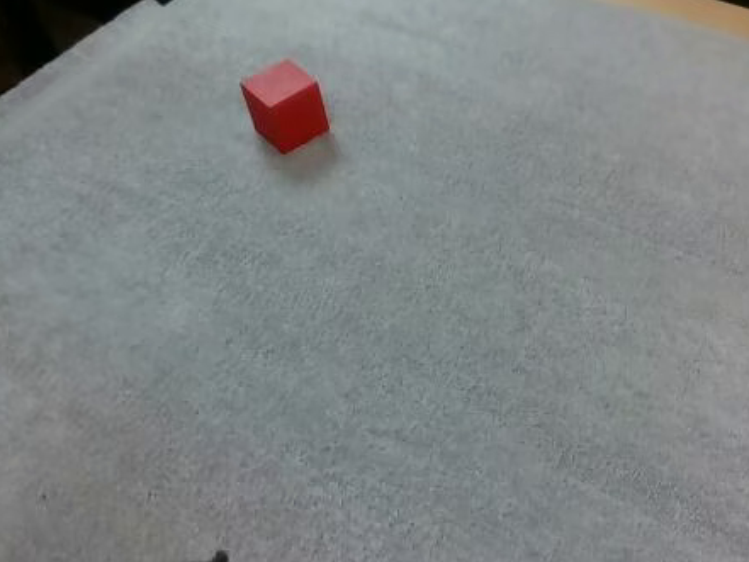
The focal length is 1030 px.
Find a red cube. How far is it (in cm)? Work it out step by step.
Pixel: (286, 102)
Edges: (267, 67), (305, 142)
Apparent span = sqrt((305 - 267)^2 + (142 - 67)^2) = 84 px
True span ≈ 5.6 cm
Distance = focal length * true span / apparent span = 1030 * 5.6 / 84 = 68.7 cm
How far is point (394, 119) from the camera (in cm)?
70.5
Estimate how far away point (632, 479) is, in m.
0.50
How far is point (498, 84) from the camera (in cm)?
71.5
